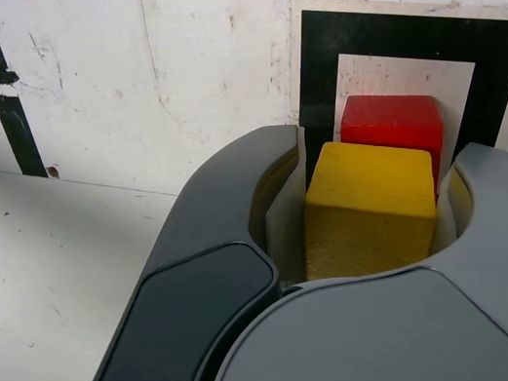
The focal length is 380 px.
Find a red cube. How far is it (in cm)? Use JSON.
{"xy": [383, 121], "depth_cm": 15.1}
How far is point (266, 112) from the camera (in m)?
0.198
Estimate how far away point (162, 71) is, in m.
0.198
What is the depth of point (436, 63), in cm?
17.0
